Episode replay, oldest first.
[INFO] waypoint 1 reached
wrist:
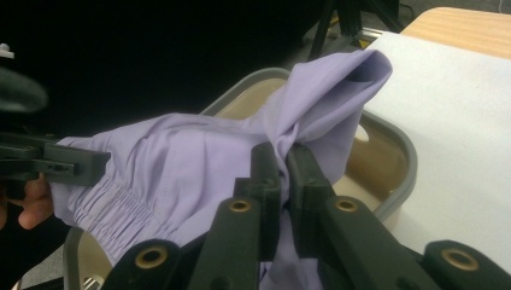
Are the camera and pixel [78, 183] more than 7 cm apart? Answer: yes
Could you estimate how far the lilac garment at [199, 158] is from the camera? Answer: 15.5 cm
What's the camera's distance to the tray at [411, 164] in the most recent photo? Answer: 16.1 cm
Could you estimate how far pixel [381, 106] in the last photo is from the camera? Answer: 29.9 cm
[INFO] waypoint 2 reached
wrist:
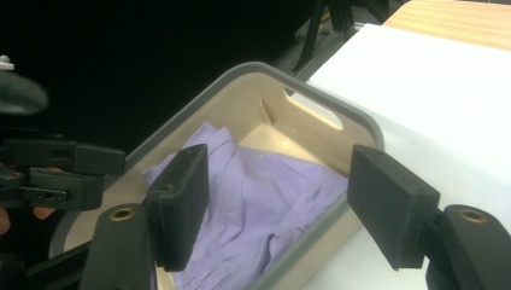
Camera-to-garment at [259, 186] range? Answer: 23.5 cm
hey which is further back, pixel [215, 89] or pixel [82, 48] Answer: pixel [82, 48]
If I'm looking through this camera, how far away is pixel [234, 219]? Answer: 24.0 cm
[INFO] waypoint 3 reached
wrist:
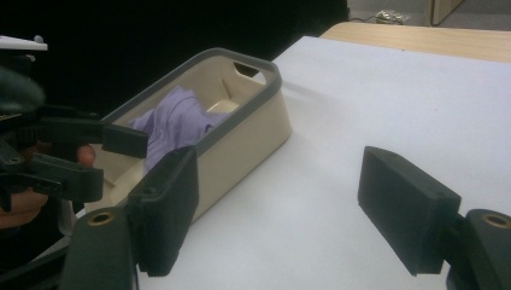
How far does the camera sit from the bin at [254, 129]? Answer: 28.7 cm
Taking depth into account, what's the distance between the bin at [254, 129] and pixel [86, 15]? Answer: 66.7 cm
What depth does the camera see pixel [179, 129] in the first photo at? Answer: 17.7 cm
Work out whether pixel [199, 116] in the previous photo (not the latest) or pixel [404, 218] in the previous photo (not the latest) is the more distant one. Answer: pixel [199, 116] in the previous photo (not the latest)
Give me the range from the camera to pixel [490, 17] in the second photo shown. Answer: 31.8 cm
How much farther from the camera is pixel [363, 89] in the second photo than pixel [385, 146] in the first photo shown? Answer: 11.6 cm
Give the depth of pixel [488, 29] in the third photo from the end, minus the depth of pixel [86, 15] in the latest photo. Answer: -34.8 cm
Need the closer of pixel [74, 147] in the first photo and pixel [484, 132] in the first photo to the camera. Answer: pixel [74, 147] in the first photo
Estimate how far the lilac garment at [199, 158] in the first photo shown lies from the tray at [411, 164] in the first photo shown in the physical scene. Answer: 13.0 cm
